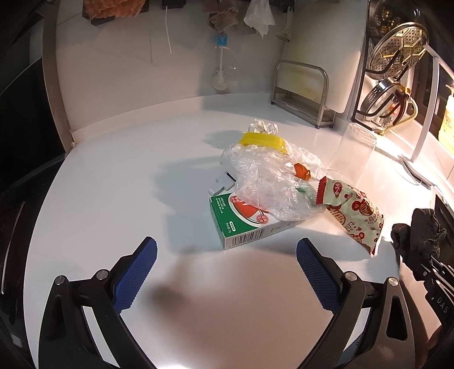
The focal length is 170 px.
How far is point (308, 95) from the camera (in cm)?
39.8
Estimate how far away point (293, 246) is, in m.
0.167
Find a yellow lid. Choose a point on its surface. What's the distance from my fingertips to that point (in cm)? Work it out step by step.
Where the fingertips would meet: pixel (226, 235), depth: about 13.1 cm
Yellow lid: pixel (276, 142), depth: about 20.5 cm
Ahead = object depth - fingertip depth = 20.5 - 13.1 = 7.4 cm
Right of the fingertips: about 6.2 cm
Down from the fingertips: about -9.3 cm
Straight-line distance = sqrt(ahead^2 + right^2 + down^2) = sqrt(7.4^2 + 6.2^2 + (-9.3)^2) = 13.4 cm
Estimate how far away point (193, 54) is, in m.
0.366
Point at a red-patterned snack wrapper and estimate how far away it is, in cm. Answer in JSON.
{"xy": [347, 204], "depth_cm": 14.8}
